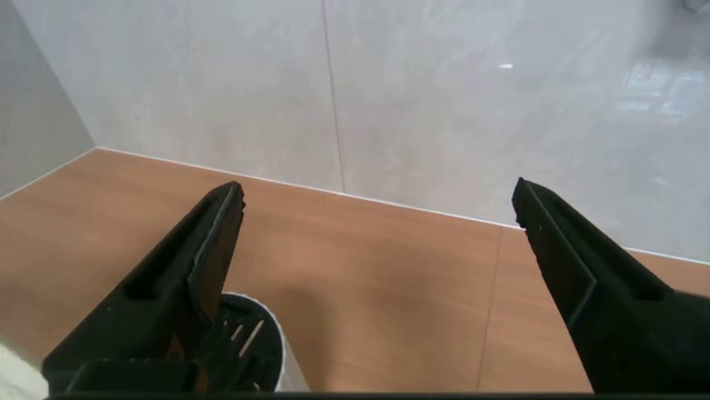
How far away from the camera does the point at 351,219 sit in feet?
2.337

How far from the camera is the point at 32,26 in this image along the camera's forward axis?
82.1cm

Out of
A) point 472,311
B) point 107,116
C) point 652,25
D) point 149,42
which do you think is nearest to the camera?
point 652,25

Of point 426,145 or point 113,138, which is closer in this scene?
point 426,145

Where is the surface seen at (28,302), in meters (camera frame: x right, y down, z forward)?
(-0.558, 0.179, 0.623)

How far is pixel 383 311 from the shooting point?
1.757 ft

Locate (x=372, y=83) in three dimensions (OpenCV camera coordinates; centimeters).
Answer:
(3.0, -17.6, 55.6)

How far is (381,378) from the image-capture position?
0.457m

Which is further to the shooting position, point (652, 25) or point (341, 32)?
point (341, 32)

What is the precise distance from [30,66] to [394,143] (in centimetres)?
90.0

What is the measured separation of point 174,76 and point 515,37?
0.619 metres

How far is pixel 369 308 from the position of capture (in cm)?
54.1

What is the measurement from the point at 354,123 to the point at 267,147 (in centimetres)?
21.1

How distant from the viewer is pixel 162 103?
2.571ft

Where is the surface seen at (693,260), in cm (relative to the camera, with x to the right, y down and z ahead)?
(48.7, 8.8, 51.4)

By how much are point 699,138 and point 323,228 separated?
0.555 meters

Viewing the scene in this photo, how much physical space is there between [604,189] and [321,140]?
44.9cm

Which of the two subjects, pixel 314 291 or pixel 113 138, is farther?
pixel 113 138

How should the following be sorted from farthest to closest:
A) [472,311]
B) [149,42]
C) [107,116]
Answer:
[107,116] → [149,42] → [472,311]

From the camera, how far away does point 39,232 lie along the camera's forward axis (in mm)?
790

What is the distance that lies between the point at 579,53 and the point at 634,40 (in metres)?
0.051

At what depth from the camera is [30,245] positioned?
0.756 meters

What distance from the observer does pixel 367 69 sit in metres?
0.545
